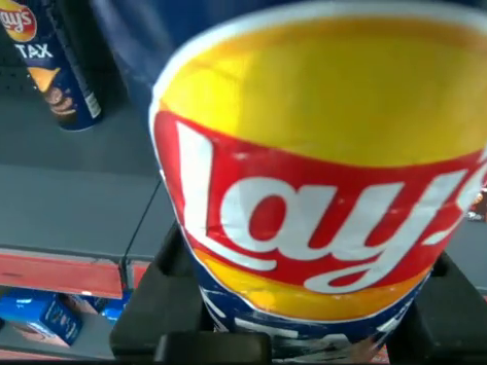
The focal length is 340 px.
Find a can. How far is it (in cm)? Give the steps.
Position in the image: (30, 16)
Edges: (27, 70), (70, 48)
Size in the image = √((70 - 27)² + (70 - 48)²) = 48 px
True size ≈ 6.5 cm
Depth = focal length · true size / size in the image = 340 · 6.5 / 48 = 46.0 cm
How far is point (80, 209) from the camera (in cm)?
40.4
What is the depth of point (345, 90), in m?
0.04
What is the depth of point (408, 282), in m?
0.07
